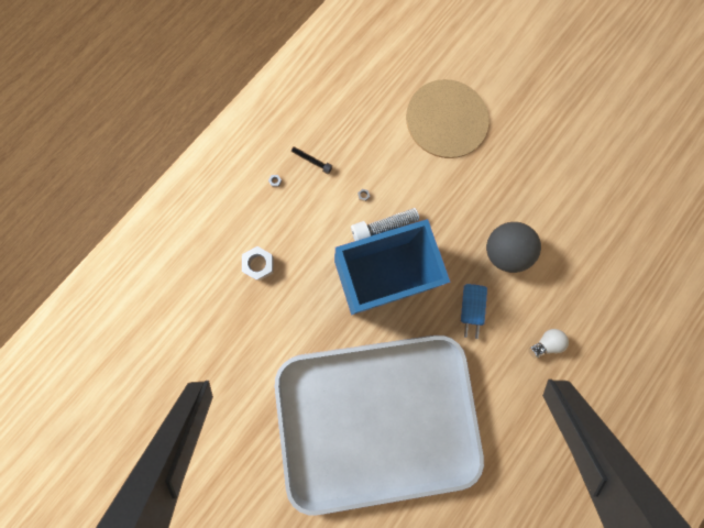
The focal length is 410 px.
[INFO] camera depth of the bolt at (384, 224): 0.465 meters
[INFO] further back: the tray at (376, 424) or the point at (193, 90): the point at (193, 90)
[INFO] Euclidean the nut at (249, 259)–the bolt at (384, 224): 0.155 meters
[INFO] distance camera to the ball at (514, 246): 0.432 meters
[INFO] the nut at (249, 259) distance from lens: 0.456 meters
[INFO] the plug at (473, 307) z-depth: 0.457 meters
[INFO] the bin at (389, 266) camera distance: 0.475 meters
